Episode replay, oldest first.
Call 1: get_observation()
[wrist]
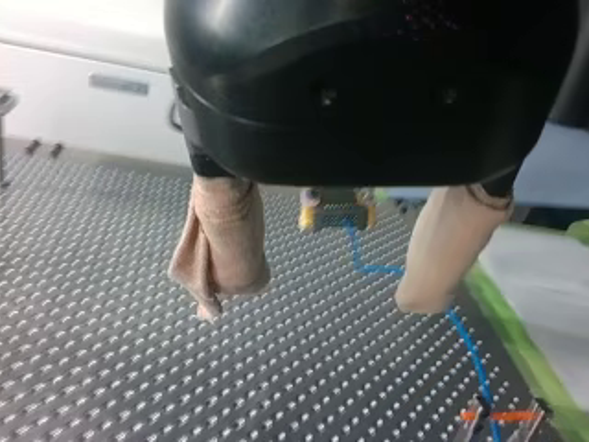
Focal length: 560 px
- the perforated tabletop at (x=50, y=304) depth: 474 mm
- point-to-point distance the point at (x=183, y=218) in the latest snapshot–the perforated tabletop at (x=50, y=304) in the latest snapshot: 220 mm
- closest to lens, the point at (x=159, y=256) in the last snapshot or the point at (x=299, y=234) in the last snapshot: The point at (x=159, y=256) in the last snapshot
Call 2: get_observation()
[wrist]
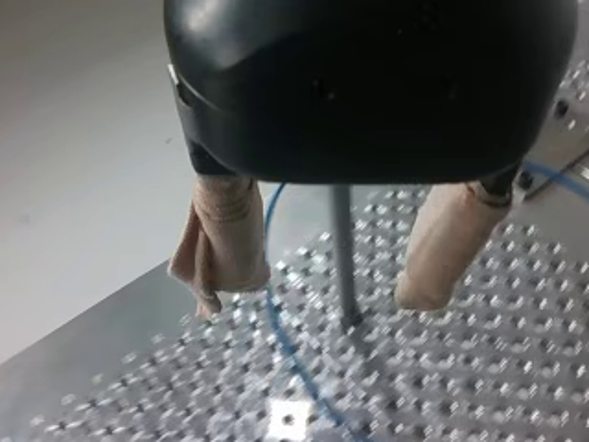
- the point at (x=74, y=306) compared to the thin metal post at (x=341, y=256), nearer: The thin metal post at (x=341, y=256)
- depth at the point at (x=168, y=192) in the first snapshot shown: 724 mm
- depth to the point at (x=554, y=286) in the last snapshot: 340 mm
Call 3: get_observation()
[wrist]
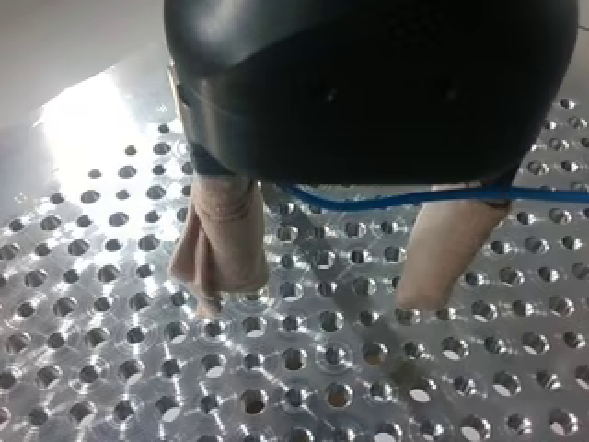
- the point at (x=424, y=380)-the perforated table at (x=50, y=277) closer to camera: The point at (x=424, y=380)
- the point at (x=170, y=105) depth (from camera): 289 mm
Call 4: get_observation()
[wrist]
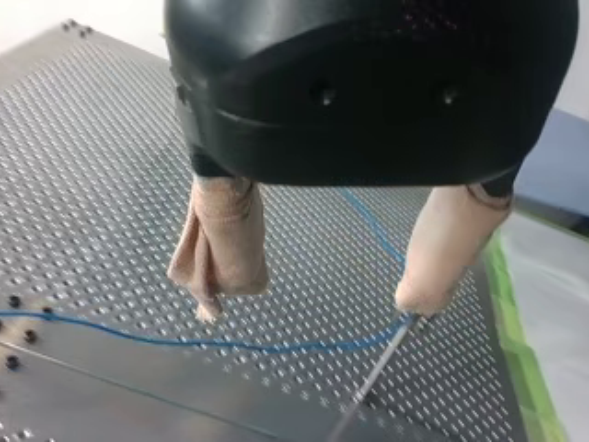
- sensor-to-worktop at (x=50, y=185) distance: 654 mm
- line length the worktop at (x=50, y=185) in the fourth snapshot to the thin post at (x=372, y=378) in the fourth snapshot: 422 mm
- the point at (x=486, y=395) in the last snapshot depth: 628 mm
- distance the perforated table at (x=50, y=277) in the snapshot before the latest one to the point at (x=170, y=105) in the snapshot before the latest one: 109 mm
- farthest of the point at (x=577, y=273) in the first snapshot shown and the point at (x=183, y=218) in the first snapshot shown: The point at (x=577, y=273) in the first snapshot shown
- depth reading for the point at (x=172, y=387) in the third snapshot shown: 191 mm
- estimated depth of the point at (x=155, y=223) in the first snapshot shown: 641 mm
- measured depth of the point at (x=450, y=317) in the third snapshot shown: 205 mm
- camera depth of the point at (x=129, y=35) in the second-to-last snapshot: 333 mm
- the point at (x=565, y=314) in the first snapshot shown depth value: 664 mm
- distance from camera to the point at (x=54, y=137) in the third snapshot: 278 mm
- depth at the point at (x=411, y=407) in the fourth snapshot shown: 571 mm
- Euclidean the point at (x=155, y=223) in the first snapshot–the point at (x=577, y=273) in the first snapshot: 582 mm
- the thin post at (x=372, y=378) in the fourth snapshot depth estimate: 546 mm
